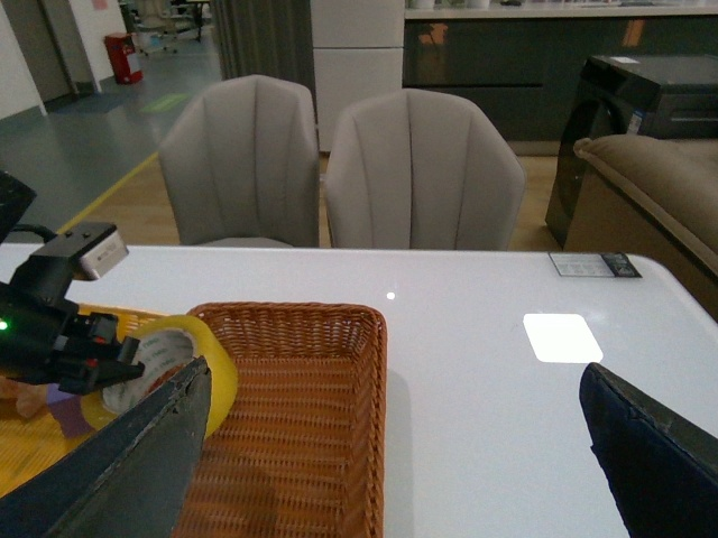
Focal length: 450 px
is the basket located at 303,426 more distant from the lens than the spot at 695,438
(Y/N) Y
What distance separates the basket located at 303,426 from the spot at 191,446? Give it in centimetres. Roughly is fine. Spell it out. forty centimetres
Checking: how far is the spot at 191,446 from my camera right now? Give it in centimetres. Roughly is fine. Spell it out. nine centimetres
